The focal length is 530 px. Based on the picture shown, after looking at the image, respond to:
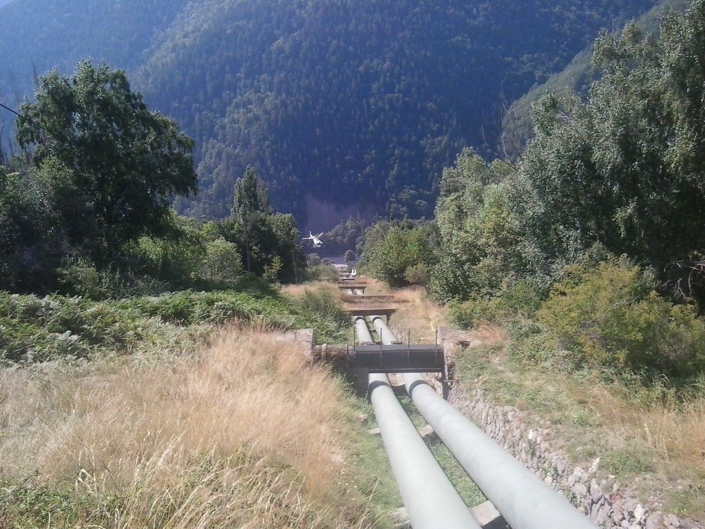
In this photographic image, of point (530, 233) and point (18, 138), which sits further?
point (18, 138)

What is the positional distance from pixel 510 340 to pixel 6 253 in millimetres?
15439

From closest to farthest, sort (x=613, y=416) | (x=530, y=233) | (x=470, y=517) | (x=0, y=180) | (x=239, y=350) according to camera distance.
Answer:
(x=470, y=517) → (x=613, y=416) → (x=239, y=350) → (x=530, y=233) → (x=0, y=180)

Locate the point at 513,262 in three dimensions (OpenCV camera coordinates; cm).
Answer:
(509, -5, 1666)

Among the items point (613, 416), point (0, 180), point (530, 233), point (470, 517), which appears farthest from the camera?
point (0, 180)

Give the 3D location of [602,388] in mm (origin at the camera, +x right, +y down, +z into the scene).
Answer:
(3317, 1647, 6996)

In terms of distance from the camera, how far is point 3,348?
753 centimetres

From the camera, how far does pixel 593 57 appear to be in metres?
12.7

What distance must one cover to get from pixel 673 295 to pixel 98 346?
34.8ft

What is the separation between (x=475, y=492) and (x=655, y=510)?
2.65 m

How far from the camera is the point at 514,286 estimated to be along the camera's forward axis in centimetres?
1415

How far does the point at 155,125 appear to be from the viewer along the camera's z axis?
22.5 meters

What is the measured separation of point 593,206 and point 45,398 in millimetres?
10922

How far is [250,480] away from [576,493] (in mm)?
3520

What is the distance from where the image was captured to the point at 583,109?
12.2m

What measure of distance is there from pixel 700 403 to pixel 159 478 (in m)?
5.69

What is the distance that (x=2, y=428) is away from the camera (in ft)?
14.7

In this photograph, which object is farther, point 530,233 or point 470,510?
point 530,233

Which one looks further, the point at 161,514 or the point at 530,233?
the point at 530,233

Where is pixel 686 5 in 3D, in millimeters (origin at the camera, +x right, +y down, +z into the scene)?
(7095, -5513, 11227)

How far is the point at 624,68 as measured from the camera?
11.5 metres

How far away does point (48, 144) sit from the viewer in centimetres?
2064

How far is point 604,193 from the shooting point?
11414mm
